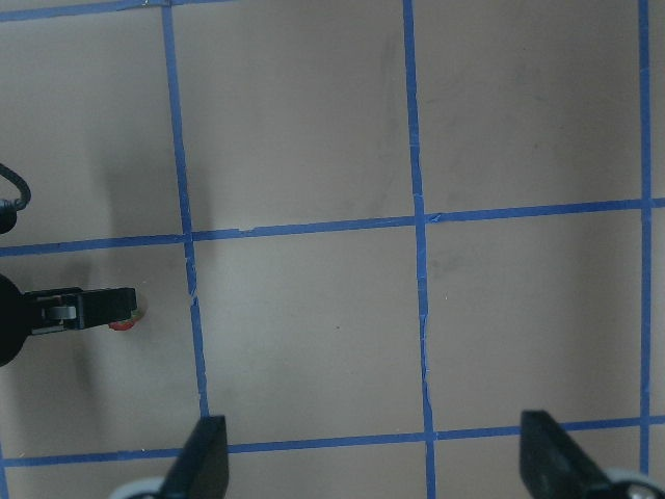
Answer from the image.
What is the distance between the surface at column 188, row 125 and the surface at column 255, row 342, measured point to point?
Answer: about 23.7 centimetres
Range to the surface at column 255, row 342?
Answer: about 51.8 centimetres
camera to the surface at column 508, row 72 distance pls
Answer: about 48.6 centimetres
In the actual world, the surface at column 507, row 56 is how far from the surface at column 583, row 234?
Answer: about 19.9 centimetres
